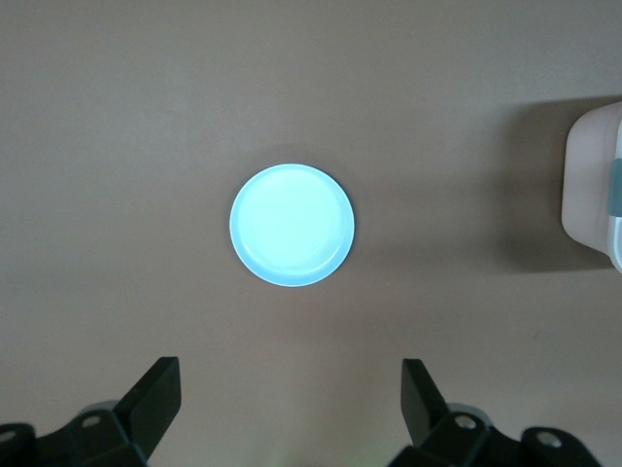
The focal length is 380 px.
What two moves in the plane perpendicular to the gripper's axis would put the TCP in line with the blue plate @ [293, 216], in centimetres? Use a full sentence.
The sideways and vertical offset from the gripper's axis to the blue plate @ [293, 216] is 2.3 cm left and 5.8 cm up.
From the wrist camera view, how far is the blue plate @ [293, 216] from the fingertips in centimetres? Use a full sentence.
Measured at the fingertips, my distance to the blue plate is 42.2 cm.
